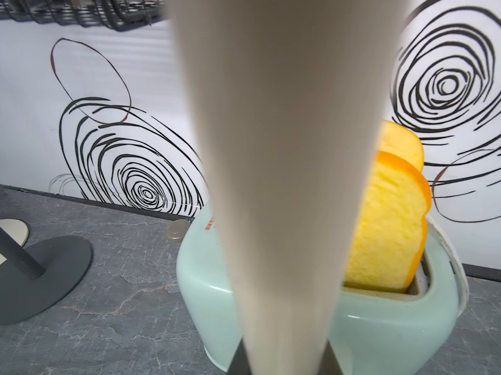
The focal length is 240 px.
Gripper needs to go left or right to reach the pole at [24, 259]?
A) right B) left
Answer: B)
whats the distance gripper tips -> the pale green toaster
A) 3.9 in B) 7.3 in
Answer: A)
What advance is still needed to bring the fingertips level with the pole at [24, 259]?
A) 7.8 in B) 16.0 in C) 3.9 in D) 1.9 in
Answer: A)
